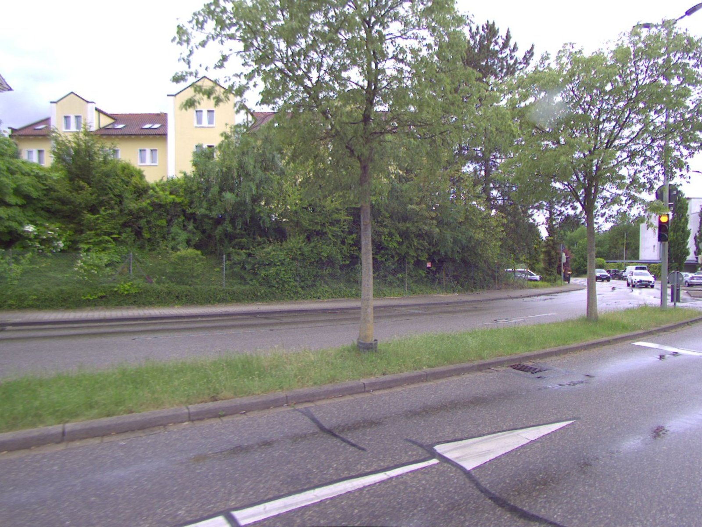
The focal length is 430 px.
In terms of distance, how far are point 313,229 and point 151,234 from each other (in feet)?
21.6

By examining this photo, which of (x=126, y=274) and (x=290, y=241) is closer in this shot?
(x=126, y=274)

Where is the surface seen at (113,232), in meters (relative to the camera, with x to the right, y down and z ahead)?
(-8.22, -1.04, 15.03)

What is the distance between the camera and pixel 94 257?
13332mm

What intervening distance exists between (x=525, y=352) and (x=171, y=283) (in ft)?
38.2

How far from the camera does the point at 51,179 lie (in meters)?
15.0

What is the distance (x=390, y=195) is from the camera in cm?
2323

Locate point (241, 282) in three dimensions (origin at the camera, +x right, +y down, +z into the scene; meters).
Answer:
(-4.09, 0.67, 16.21)

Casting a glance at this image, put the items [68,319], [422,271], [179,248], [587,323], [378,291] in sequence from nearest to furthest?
[587,323] < [68,319] < [179,248] < [378,291] < [422,271]

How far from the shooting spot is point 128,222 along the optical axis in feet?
52.7

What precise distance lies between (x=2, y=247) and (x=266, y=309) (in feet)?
29.0

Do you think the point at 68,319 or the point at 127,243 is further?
the point at 127,243

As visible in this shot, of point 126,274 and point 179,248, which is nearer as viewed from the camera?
point 126,274

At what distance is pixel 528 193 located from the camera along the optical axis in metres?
9.84

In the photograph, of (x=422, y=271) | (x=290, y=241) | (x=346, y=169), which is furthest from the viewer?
(x=422, y=271)

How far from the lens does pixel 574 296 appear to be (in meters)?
21.7

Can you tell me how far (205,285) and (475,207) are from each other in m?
14.6

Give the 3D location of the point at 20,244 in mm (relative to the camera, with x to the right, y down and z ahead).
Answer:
(-10865, -609, 14305)

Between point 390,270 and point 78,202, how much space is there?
13856 millimetres

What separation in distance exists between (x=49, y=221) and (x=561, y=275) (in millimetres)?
43703

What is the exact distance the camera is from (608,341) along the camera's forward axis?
27.6 ft

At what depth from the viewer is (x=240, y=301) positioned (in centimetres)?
1535

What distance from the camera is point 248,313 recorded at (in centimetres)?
1356
